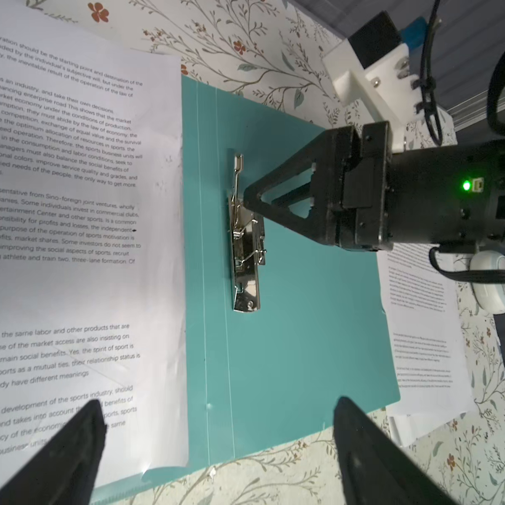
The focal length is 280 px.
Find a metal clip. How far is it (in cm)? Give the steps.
Location: (243, 253)
Opposite edges: (229, 233), (263, 231)
Apparent size = √((263 - 229)² + (233 - 231)²) = 34 px
True size ≈ 3.2 cm
Distance from the camera = focal length × true size / apparent size = 280 × 3.2 / 34 = 26.4 cm
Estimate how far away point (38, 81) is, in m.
0.198
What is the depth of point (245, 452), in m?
0.226
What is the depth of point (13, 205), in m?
0.177
